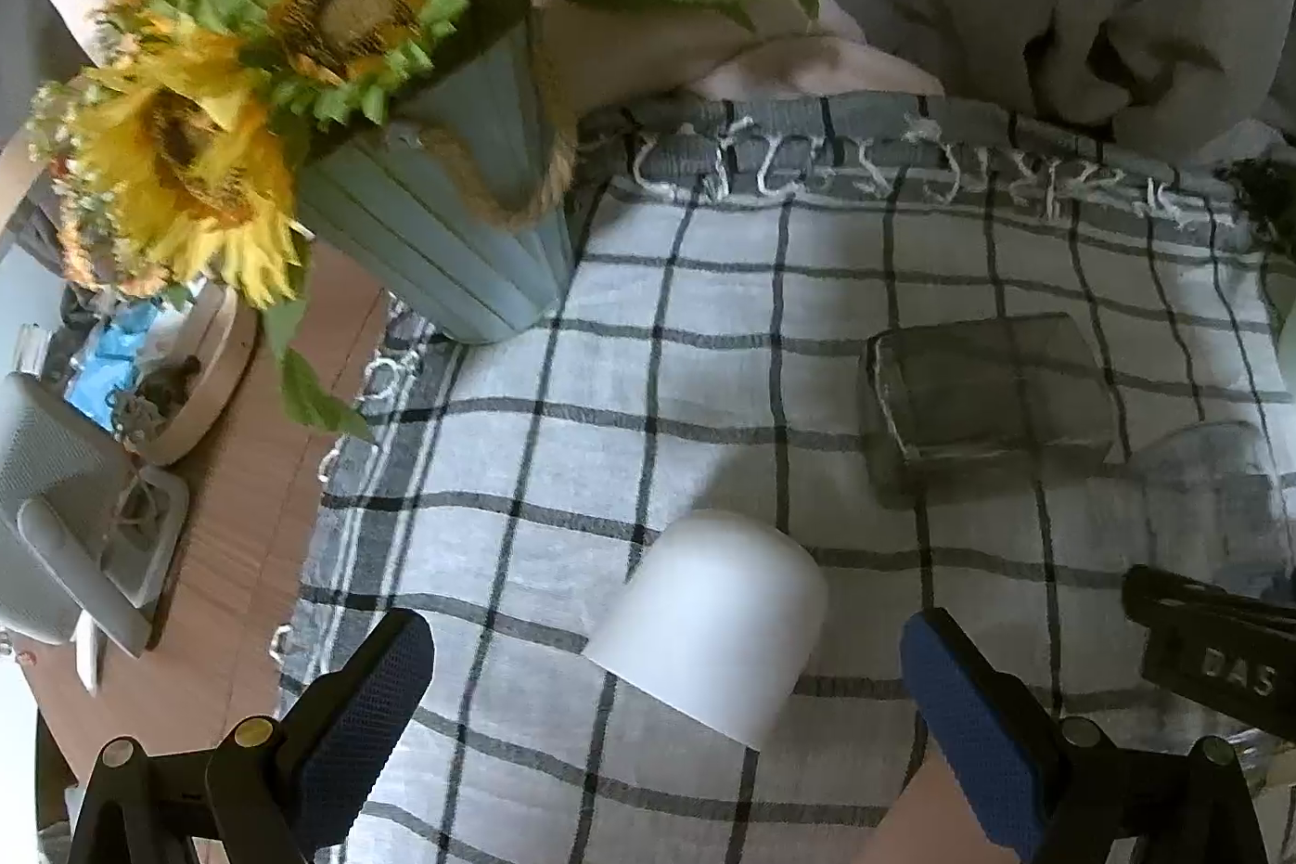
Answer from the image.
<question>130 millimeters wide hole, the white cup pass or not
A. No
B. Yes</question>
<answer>B</answer>
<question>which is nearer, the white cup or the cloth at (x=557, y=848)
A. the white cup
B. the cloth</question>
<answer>A</answer>
